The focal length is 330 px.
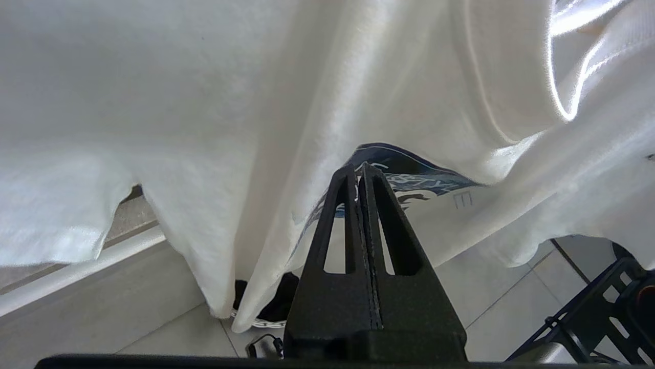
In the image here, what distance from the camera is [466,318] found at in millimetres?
1165

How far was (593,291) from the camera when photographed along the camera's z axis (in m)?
0.47

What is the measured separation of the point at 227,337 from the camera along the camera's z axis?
1.07 m

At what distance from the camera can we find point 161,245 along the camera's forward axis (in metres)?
1.11

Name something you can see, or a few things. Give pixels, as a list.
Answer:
- laundry basket [271, 309]

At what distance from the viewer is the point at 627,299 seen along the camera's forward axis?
459mm
